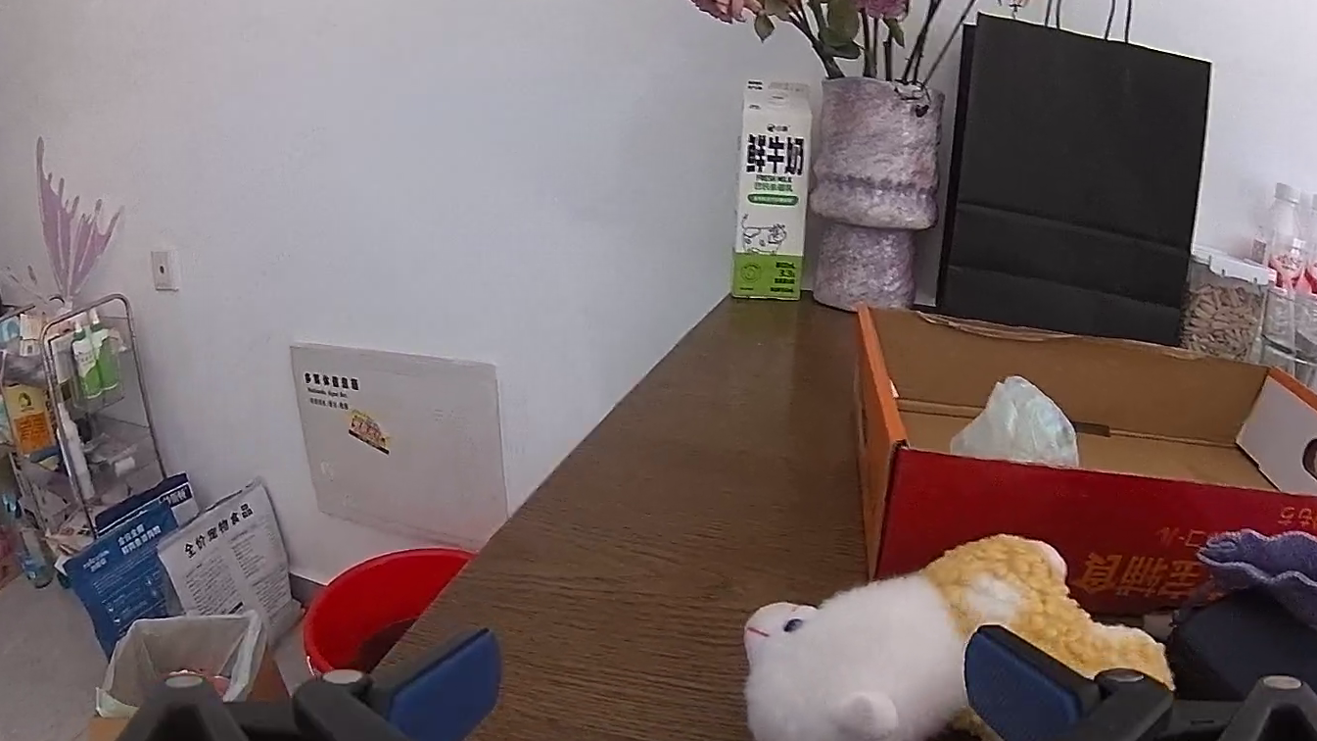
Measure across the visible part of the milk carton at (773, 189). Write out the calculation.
Physical size ~ 6.9 cm
Edge pixels: (739, 188), (806, 191)
Size in the image = sqrt((806 - 739)**2 + (191 - 188)**2) = 67 px
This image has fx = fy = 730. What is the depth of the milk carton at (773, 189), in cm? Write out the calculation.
Distance from the camera = focal length * physical size / size in the image = 730 * 6.9 / 67 = 75.2 cm
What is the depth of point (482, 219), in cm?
91.3
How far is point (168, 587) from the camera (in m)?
0.991
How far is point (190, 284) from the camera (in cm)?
108.4
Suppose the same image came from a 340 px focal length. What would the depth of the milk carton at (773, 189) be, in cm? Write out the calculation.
Distance from the camera = focal length * physical size / size in the image = 340 * 6.9 / 67 = 35.0 cm
